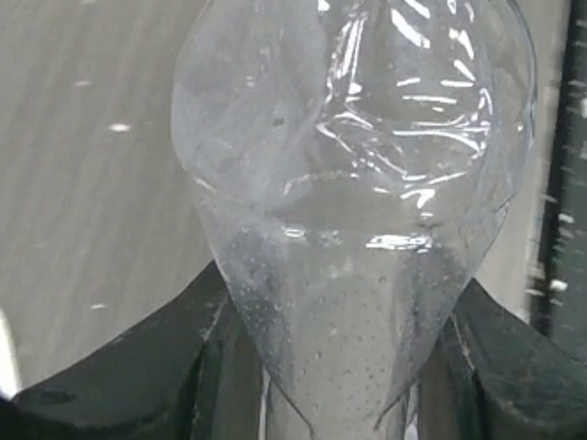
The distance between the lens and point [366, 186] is 9.3 centimeters.
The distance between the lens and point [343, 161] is 9.3 centimeters.
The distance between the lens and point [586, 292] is 32.0 centimeters.
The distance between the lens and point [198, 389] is 8.2 centimeters.
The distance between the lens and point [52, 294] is 32.3 centimeters.
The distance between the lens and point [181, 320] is 10.2 centimeters.
